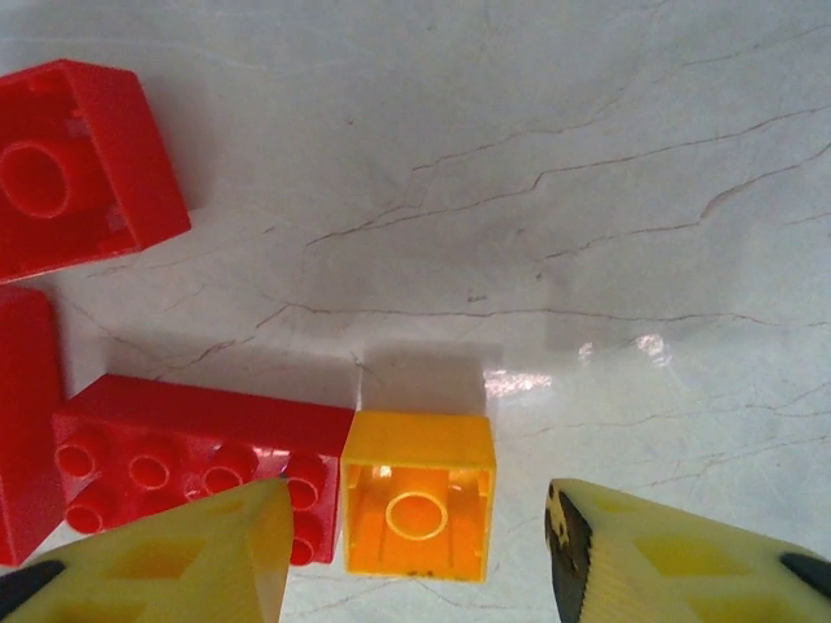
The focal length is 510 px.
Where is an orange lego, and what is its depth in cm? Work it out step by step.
Pixel: (420, 470)
Edge pixels: (414, 576), (420, 415)
Span in pixels = sqrt((420 - 414)^2 + (576 - 415)^2) = 161 px
Actual span ≈ 3.5 cm
Distance = focal length * actual span / span in pixels = 510 * 3.5 / 161 = 11.1 cm
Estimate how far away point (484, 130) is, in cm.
10.1
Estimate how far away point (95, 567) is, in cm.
6.2
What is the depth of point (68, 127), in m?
0.088
